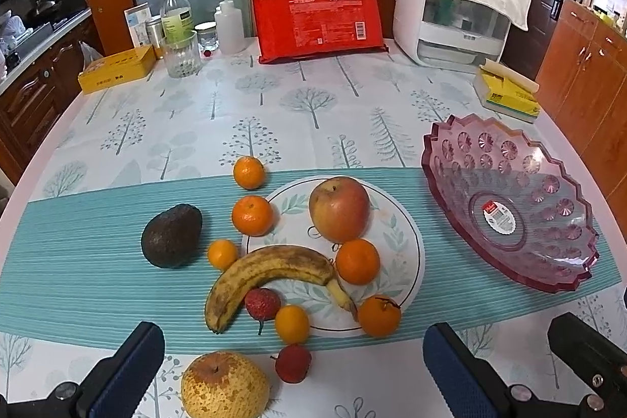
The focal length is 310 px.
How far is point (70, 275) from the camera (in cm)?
32.5
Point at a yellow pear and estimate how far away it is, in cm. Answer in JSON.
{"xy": [225, 389], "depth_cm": 20.9}
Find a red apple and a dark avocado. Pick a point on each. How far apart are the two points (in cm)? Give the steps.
Red apple: at (339, 209), depth ≈ 31.0 cm
Dark avocado: at (171, 234), depth ≈ 29.7 cm
Difference across the image ≈ 17.0 cm
Depth difference = 31.0 - 29.7 = 1.3 cm
Total distance = sqrt(difference across the image^2 + depth difference^2) = sqrt(17.0^2 + 1.3^2) = 17.0 cm
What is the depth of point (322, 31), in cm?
53.7
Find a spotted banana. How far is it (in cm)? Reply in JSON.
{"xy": [263, 270], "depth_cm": 29.7}
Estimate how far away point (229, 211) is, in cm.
37.2
